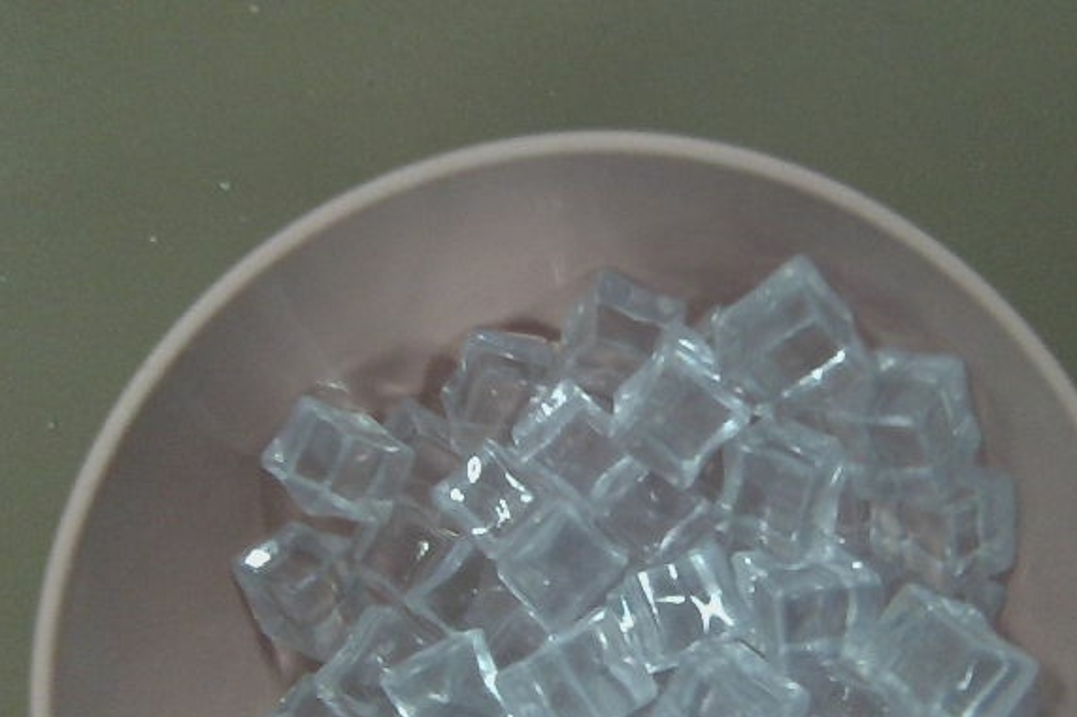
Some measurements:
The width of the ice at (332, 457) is 2.8 centimetres.
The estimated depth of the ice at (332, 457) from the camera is 19.4 centimetres.
